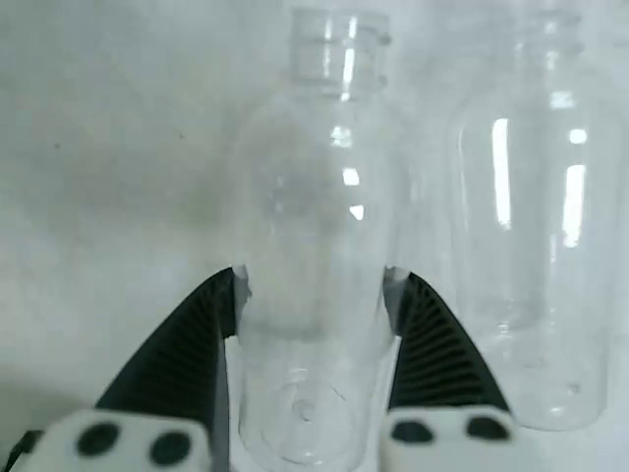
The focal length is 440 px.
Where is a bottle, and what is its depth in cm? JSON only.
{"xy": [305, 230], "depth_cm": 13.6}
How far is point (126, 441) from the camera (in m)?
0.07
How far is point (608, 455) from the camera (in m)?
0.18
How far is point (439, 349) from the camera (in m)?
0.10
